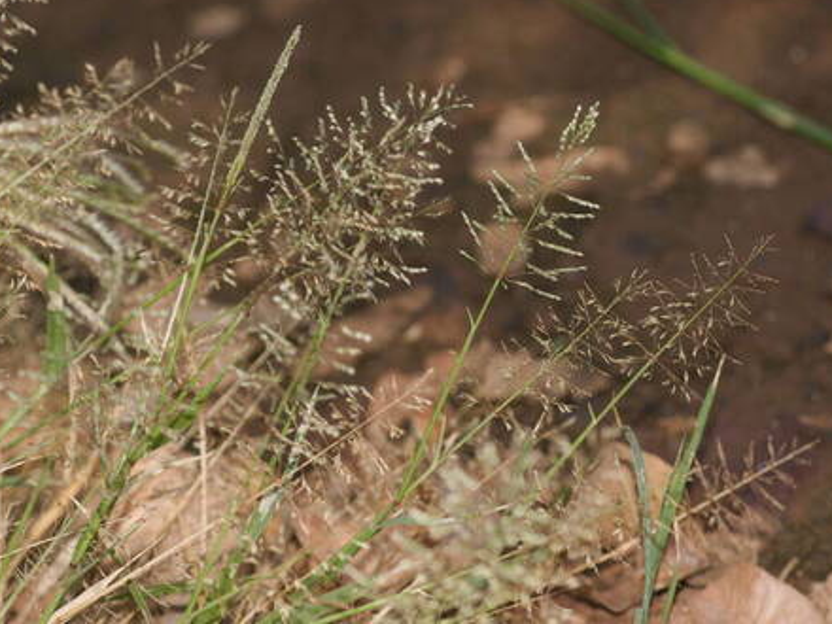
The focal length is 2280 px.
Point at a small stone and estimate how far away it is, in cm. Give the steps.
Pixel: (744, 169)
Edges: (704, 167), (780, 171)
Apparent span = sqrt((780 - 704)^2 + (171 - 167)^2) = 76 px
Actual span ≈ 2.5 cm
Depth = focal length * actual span / apparent span = 2280 * 2.5 / 76 = 75.0 cm
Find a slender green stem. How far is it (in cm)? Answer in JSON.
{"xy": [719, 80], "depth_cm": 76.9}
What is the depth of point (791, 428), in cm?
64.4
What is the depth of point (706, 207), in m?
0.747
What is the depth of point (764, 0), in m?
0.841
